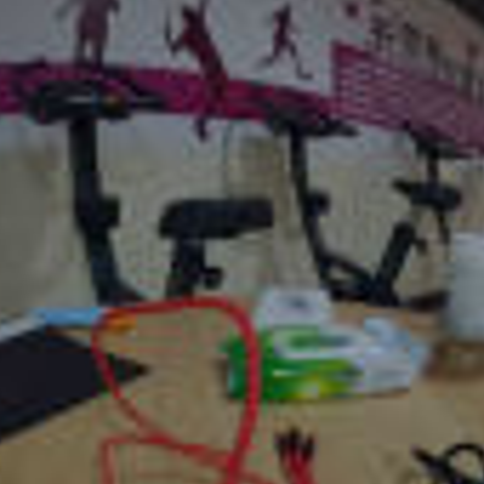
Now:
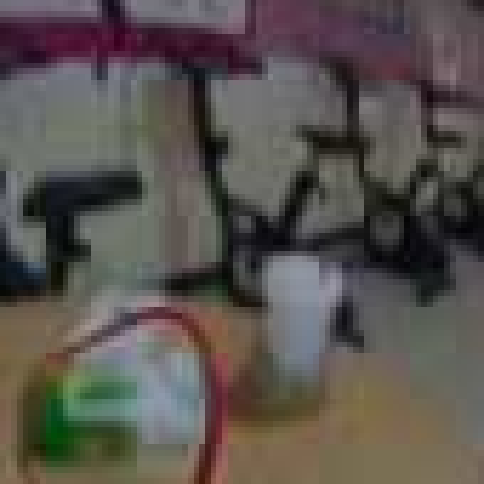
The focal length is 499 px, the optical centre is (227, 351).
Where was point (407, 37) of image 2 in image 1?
[476, 103]
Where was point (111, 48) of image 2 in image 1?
[210, 104]
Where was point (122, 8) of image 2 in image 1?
[219, 65]
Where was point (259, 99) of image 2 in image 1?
[345, 163]
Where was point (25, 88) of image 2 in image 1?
[131, 137]
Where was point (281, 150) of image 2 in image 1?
[370, 213]
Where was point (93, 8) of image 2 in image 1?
[193, 63]
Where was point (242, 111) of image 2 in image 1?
[330, 174]
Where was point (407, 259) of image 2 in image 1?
out of view
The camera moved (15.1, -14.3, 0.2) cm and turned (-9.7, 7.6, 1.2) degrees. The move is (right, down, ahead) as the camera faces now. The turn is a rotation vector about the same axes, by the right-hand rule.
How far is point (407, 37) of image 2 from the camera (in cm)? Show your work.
In image 1: (476, 103)
Lens distortion: too large to triangulate
Estimated depth ≈ 347.9 cm
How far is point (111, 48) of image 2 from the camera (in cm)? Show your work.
In image 1: (210, 104)
Lens distortion: too large to triangulate
Estimated depth ≈ 189.4 cm
